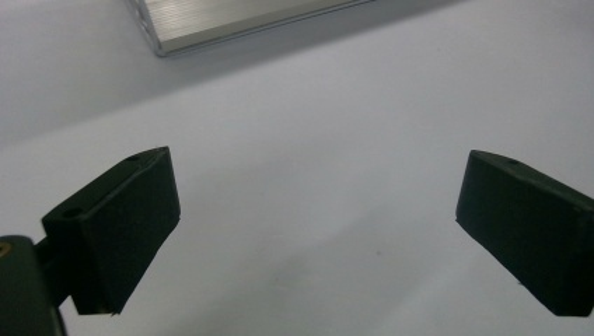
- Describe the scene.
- Two black gripper fingers reach in from the left and right over a plain, pale grey-white surface. A silver, brushed-metal object with a straight edge is partly visible at the top, casting a soft shadow.
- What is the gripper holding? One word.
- Nothing
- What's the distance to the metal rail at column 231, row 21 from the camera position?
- The metal rail at column 231, row 21 sits about 9.9 in away.
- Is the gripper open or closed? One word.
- Open
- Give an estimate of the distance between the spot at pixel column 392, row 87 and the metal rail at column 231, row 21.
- Straight line: 5.6 in.
